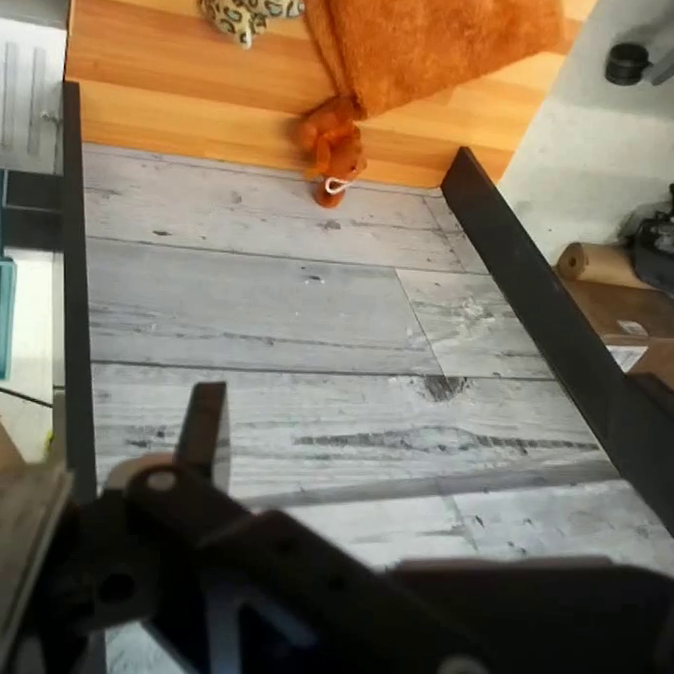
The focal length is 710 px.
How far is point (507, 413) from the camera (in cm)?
47.1
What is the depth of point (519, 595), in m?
0.088
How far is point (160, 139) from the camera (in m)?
0.551
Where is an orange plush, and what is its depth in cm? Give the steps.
Position in the image: (331, 138)
Endpoints: (323, 105), (342, 198)
Size in pixels = √((342 - 323)² + (198 - 105)²) = 95 px
Actual size ≈ 7.4 cm
Distance from the camera = focal length × actual size / size in pixels = 710 × 7.4 / 95 = 55.3 cm
